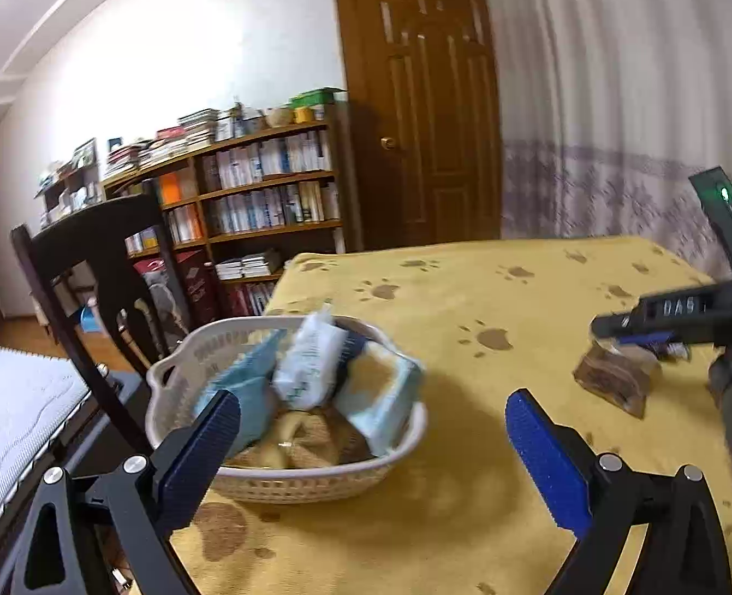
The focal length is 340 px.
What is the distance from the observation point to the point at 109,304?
535 mm

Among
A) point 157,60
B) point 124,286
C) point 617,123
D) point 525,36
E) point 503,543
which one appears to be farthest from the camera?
point 157,60

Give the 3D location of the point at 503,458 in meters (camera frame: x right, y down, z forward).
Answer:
(0.101, 0.119, 0.214)

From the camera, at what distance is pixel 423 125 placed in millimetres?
1621

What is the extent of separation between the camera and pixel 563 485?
0.065 meters

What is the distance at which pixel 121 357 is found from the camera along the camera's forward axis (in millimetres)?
1785

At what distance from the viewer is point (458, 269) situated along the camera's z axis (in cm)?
52.2

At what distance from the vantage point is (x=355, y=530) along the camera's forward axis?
17.1 cm

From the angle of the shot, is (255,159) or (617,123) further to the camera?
(255,159)

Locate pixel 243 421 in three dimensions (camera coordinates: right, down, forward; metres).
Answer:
(-0.068, 0.069, 0.169)

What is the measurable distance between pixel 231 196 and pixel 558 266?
169.1cm

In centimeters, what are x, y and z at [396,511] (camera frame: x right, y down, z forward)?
(1.9, 13.7, 18.4)

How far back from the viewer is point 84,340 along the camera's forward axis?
2028 mm

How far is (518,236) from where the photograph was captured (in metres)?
1.515

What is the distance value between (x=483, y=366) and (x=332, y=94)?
1656 mm

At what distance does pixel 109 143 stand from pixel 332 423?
98.59 inches

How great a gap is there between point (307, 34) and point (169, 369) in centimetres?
196.0

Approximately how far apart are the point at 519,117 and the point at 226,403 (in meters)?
1.617

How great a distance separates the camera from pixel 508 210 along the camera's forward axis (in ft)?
5.030

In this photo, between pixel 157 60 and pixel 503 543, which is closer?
pixel 503 543

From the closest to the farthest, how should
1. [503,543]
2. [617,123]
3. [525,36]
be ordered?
1. [503,543]
2. [617,123]
3. [525,36]

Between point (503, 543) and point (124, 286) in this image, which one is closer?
point (503, 543)

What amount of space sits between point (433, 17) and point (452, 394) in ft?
6.360
